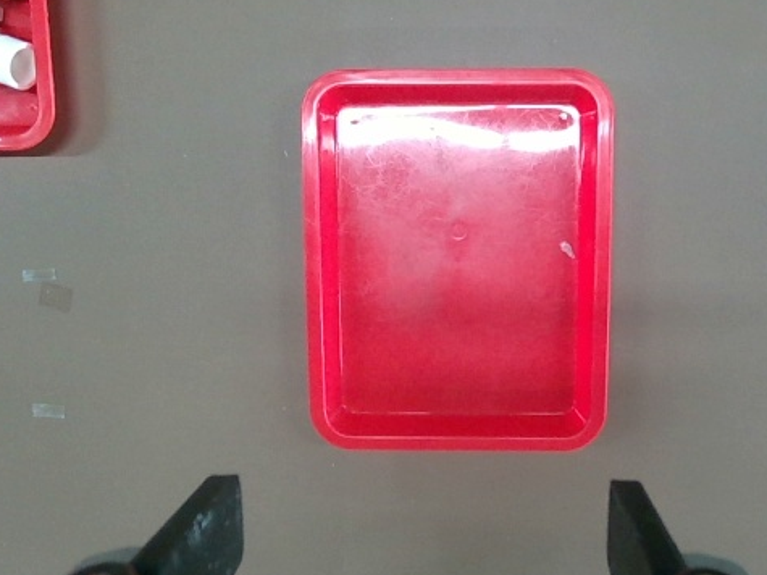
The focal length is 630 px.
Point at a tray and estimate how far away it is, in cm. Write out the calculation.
Pixel: (459, 183)
Endpoints: (457, 70), (457, 448)
Span in the image = 448 − 70 = 378 px
Real span ≈ 33.3 cm
Distance = focal length × real span ÷ span in the image = 630 × 33.3 ÷ 378 = 55.5 cm
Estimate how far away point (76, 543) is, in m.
0.61
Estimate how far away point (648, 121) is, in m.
0.56
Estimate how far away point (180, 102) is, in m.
0.56
